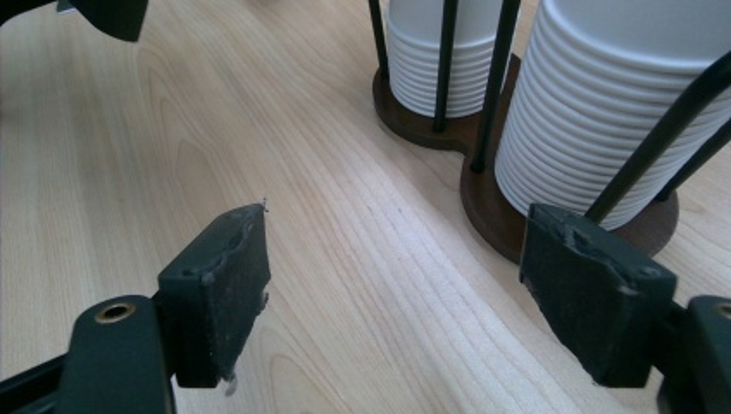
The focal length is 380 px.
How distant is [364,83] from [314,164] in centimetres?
8.4

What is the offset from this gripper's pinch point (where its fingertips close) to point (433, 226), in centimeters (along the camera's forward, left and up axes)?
(9.6, -2.9, -0.5)

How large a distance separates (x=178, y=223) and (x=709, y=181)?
1.006 feet

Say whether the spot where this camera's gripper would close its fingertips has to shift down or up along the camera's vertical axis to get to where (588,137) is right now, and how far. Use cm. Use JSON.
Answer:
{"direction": "up", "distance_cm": 3.2}

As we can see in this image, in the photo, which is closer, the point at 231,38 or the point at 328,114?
the point at 328,114

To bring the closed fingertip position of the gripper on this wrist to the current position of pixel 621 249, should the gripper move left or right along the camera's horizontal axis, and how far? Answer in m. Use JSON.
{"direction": "right", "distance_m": 0.041}

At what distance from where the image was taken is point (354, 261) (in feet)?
0.664

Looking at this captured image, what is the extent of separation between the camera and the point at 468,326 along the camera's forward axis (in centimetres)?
17.7

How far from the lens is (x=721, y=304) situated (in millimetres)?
60

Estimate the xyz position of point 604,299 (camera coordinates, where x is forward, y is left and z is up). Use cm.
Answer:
(6.8, -4.4, -1.7)

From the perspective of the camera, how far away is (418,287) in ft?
0.624

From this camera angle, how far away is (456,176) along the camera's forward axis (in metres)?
0.226

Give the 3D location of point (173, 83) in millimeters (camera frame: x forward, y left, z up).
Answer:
(311, 160, 103)

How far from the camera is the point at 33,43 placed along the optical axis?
0.375 m

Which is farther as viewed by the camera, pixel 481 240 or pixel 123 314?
pixel 481 240

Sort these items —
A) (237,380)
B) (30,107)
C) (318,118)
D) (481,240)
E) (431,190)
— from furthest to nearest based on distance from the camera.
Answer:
(30,107), (318,118), (431,190), (481,240), (237,380)

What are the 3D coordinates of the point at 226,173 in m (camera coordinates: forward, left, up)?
(0.249, 0.092, 0.022)

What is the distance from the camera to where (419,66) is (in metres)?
0.211

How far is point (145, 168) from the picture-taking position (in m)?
0.260

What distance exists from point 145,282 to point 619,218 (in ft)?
0.811

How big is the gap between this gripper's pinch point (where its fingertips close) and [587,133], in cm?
8.3

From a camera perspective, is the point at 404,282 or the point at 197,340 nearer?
the point at 197,340

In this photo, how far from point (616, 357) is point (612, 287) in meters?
0.013

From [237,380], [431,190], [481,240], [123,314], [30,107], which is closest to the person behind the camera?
[123,314]

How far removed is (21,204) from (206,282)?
0.923 feet

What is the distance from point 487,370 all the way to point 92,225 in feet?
0.809

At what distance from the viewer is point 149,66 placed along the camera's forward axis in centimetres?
33.0
